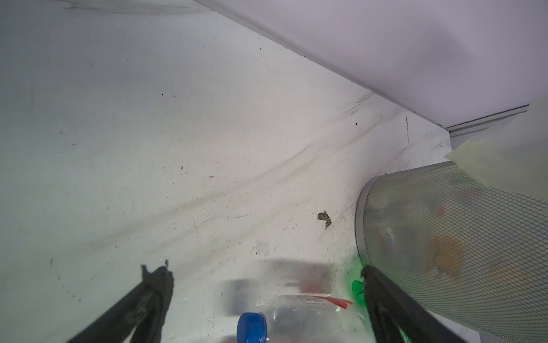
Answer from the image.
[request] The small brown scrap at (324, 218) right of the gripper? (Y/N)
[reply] Y
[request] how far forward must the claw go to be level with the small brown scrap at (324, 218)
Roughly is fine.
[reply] Around 0.19 m
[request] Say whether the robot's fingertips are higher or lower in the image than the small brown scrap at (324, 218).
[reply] Lower
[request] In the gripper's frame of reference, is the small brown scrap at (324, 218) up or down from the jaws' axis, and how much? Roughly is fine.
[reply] Down 0.12 m
